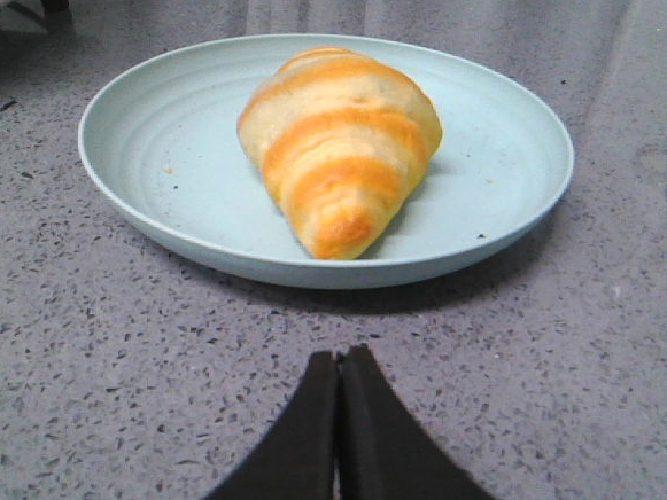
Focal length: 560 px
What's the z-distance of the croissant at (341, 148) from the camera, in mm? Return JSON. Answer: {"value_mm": 201}
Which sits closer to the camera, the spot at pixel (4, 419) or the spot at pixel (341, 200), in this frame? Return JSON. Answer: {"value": "spot at pixel (4, 419)"}
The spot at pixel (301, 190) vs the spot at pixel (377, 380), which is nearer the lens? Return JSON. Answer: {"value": "spot at pixel (377, 380)"}
